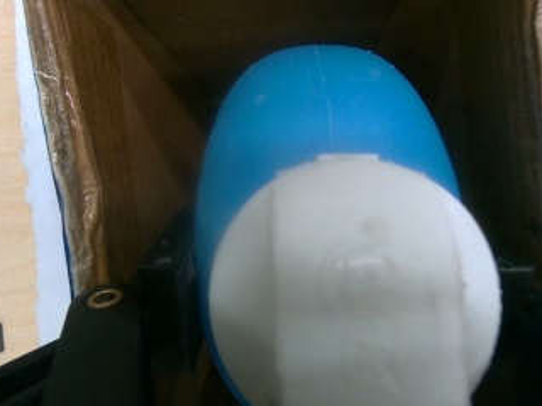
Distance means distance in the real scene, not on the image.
[request] What distance is there between the point at (x=121, y=104) and the point at (x=27, y=120)? Round it. Reply in plain English.
[reply] 8 inches
[request] Say how far the point at (x=31, y=124) is from the point at (x=88, y=132). Round it. Reply in plain English.
[reply] roughly 8 inches
[request] Of the two, the point at (x=132, y=56) and the point at (x=31, y=124), which is closest to the camera? Reply in plain English.
[reply] The point at (x=132, y=56) is closer.
[request] From this vantage point, how far off is the point at (x=27, y=120)? Round it. Reply in plain English.
[reply] Roughly 10 inches.
[request] How much farther than the point at (x=121, y=104) is the point at (x=21, y=273) from the camera? Round it. Reply in plain English.
[reply] About 6 inches further away.
[request] What depth does the camera see the point at (x=94, y=242) at? Round it. Reply in plain English.
[reply] Estimated at 3 inches.
